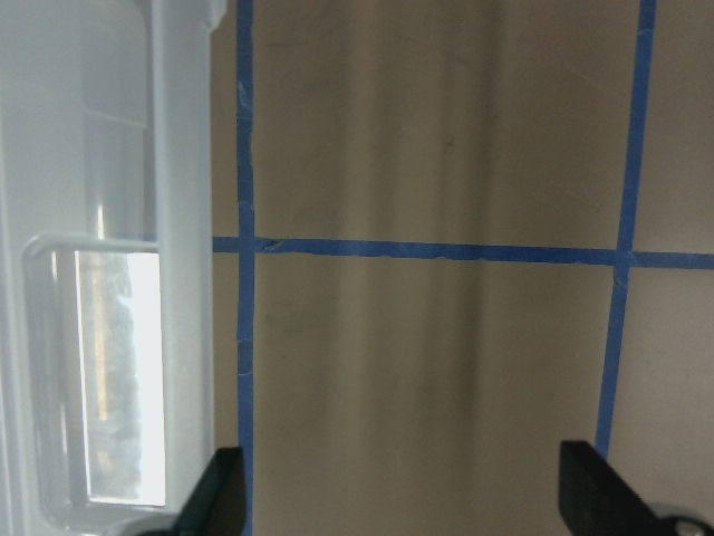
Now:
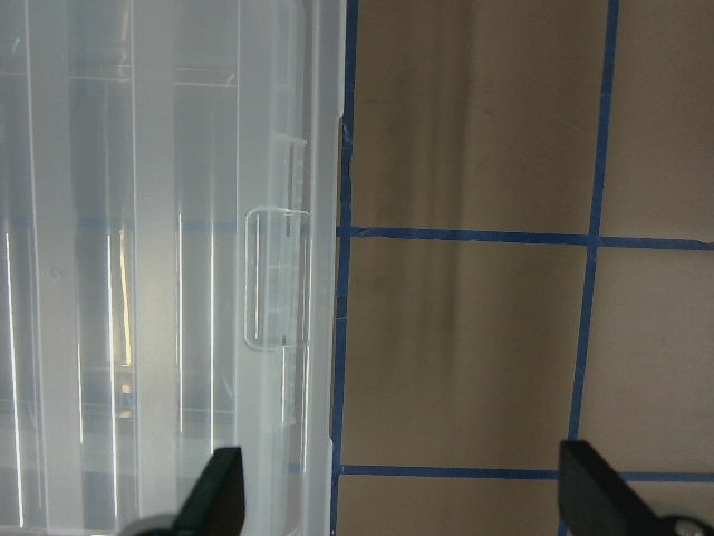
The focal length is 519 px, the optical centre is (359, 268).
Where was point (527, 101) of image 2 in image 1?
[523, 42]
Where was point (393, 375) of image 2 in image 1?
[324, 456]
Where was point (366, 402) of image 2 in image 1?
[286, 494]
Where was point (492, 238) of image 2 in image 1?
[470, 254]
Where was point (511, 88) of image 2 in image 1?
[499, 23]
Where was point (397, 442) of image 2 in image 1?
out of view
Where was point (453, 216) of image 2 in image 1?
[410, 221]
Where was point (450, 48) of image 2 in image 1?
out of view
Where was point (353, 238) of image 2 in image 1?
[258, 255]
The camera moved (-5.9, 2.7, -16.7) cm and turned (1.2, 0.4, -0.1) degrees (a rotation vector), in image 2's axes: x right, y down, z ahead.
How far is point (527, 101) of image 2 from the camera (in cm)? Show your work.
Match in image 1: (523, 42)
Lens distortion: small
With the camera's turn undone = (523, 42) rotated by (-1.2, -0.4, 0.1) degrees = (518, 56)
Parallax in y = 56 - 101 = -45 px
Pixels from centre = 56 - 268 = -212 px
Depth = (focal length · move down - pixels from centre · move ahead) / parallax = (519 · 2.7 - (-212) · (-16.7)) / (-45) = (1401.3 - 3540.4) / (-45) = -2139.1 / (-45) = 47.5 cm
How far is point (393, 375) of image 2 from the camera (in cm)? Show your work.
Match in image 1: (324, 456)
Lens distortion: small
With the camera's turn undone = (324, 456) rotated by (-1.2, -0.4, 0.1) degrees = (320, 468)
Parallax in y = 468 - 375 = 93 px
Pixels from centre = 468 - 268 = 200 px
Depth = (focal length · move down - pixels from centre · move ahead) / parallax = (519 · 2.7 - 200 · (-16.7)) / 93 = (1401.3 - (-3340)) / 93 = 4741.3 / 93 = 51.0 cm
